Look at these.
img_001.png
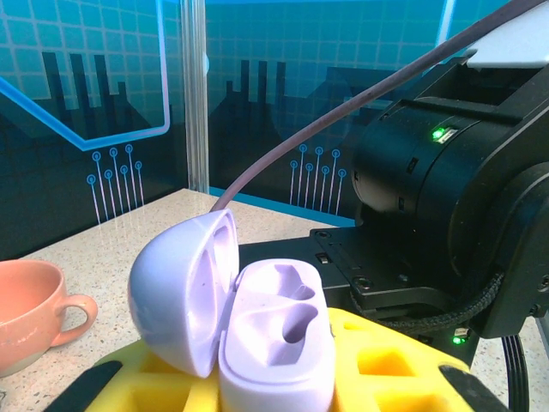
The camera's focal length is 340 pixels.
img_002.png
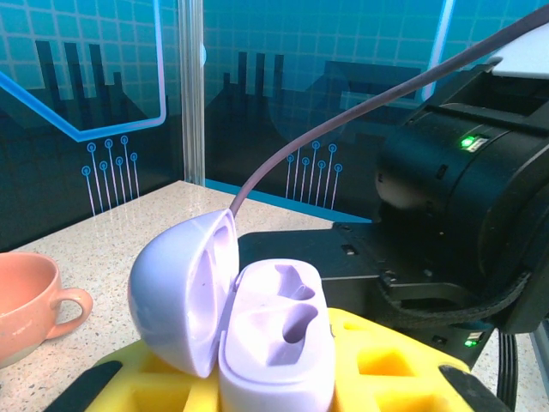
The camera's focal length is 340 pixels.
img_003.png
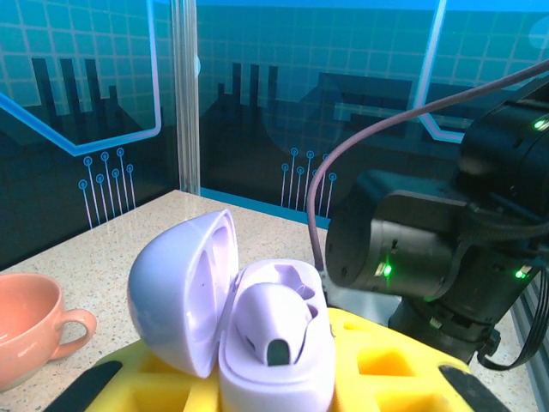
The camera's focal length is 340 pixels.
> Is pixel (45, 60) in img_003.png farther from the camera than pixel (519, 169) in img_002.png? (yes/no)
Yes
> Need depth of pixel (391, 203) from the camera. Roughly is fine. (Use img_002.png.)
158 mm
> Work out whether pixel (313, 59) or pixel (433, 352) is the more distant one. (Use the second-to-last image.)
Pixel (313, 59)
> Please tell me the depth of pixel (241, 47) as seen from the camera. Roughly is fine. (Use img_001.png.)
707 mm
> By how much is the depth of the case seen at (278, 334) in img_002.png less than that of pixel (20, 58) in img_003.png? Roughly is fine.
406 mm
